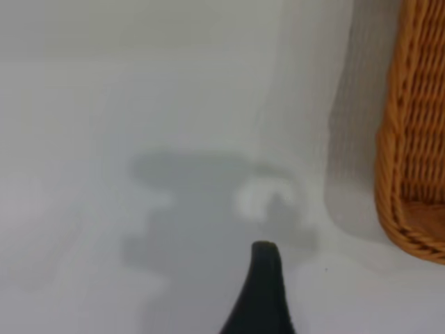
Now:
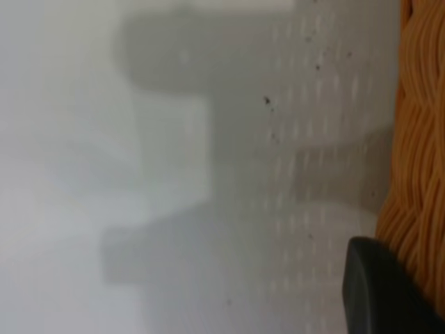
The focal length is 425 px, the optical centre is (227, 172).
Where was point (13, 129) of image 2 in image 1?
[234, 18]
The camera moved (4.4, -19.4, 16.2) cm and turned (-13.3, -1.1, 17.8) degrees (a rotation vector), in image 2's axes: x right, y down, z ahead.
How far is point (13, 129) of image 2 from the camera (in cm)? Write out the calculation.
In image 1: (234, 18)
Lens distortion: small
With the camera's turn undone = (234, 18) rotated by (13.3, 1.1, -17.8) degrees = (174, -100)
Disparity in y = -100 - 129 = -229 px
Pixels from centre = -100 - 172 = -272 px
Depth = (focal length * move down - pixels from centre * move ahead) / disparity = (425 * (-19.4) - (-272) * 16.2) / (-229) = (-8245 - (-4406.4)) / (-229) = -3838.6 / (-229) = 16.8 cm
